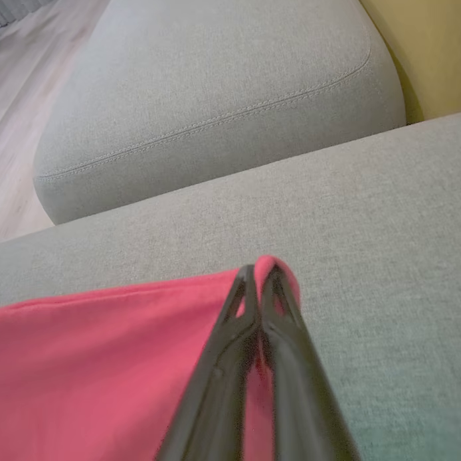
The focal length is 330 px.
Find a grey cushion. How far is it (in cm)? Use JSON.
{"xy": [232, 78], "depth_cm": 40.8}
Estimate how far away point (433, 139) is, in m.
0.248
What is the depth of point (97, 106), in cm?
47.2
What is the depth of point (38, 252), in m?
0.314
